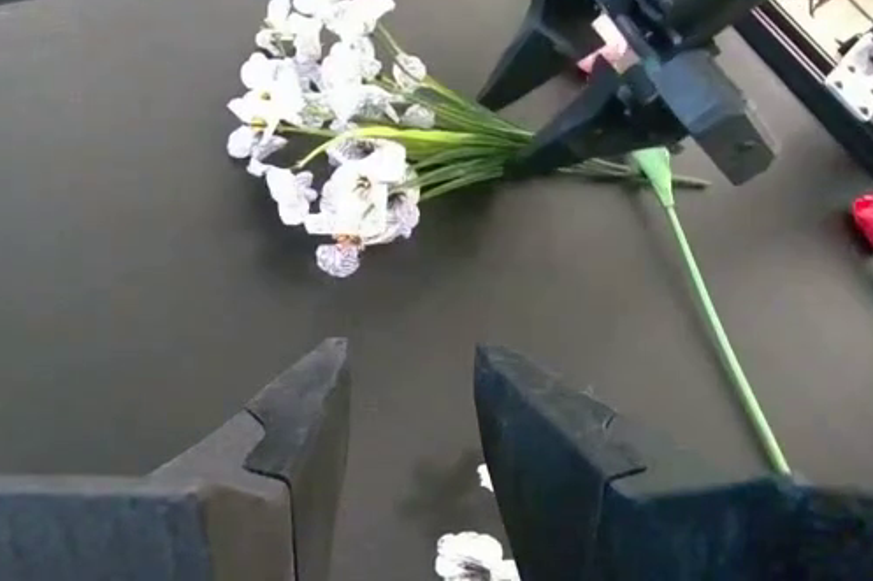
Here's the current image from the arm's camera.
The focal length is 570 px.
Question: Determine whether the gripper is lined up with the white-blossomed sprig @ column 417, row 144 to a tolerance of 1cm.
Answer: no

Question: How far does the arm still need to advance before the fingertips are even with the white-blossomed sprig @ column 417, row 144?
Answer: 16.5cm

